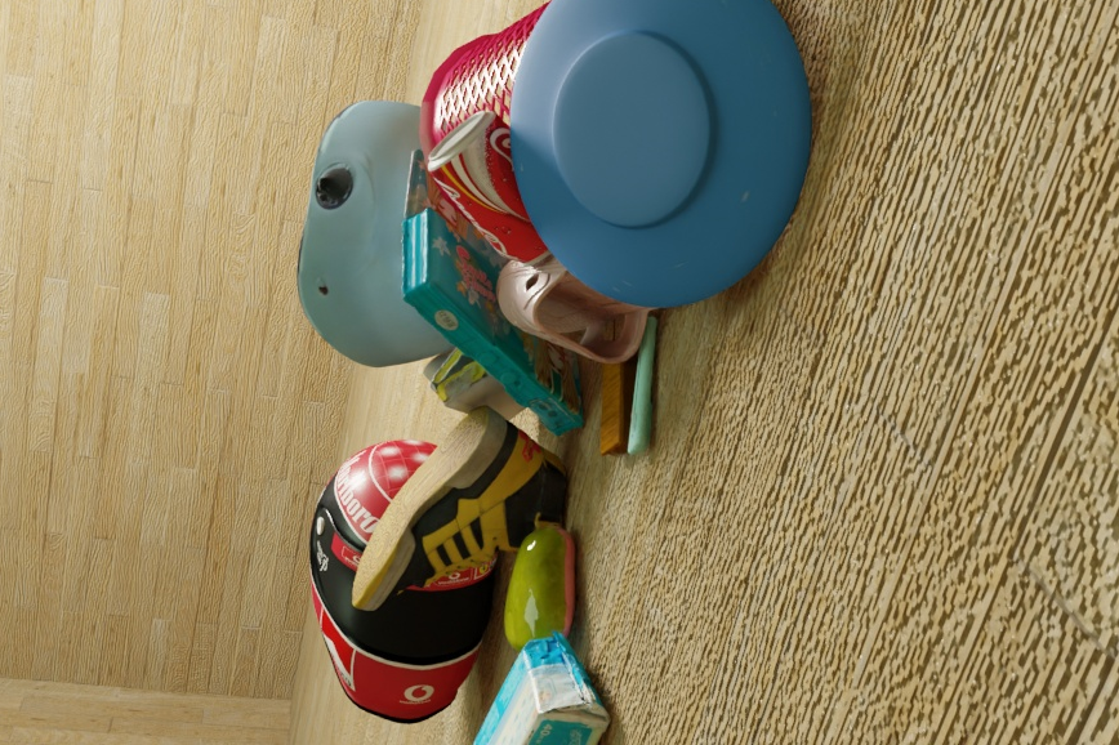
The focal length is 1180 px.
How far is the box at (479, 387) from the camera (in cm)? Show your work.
Opposite edges: (441, 353), (508, 419)
Physical span across the line of sight ~ 8.7 cm
Span in pixels = sqrt((508 - 441)**2 + (419 - 353)**2) = 94 px
Depth = focal length * physical span / span in pixels = 1180 * 8.7 / 94 = 109.2 cm
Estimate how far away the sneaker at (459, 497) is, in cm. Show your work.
Opposite edges: (351, 592), (566, 477)
Physical span across the line of sight ~ 22.4 cm
Span in pixels = sqrt((566 - 351)**2 + (592 - 477)**2) = 244 px
Depth = focal length * physical span / span in pixels = 1180 * 22.4 / 244 = 108.3 cm
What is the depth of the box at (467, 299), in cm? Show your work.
Opposite edges: (406, 205), (579, 427)
Physical span across the line of sight ~ 24.4 cm
Span in pixels = sqrt((579 - 406)**2 + (427 - 205)**2) = 281 px
Depth = focal length * physical span / span in pixels = 1180 * 24.4 / 281 = 102.5 cm
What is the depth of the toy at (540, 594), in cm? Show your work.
Opposite edges: (543, 523), (542, 637)
Physical span across the line of sight ~ 9.5 cm
Span in pixels = sqrt((543 - 542)**2 + (637 - 523)**2) = 114 px
Depth = focal length * physical span / span in pixels = 1180 * 9.5 / 114 = 98.3 cm
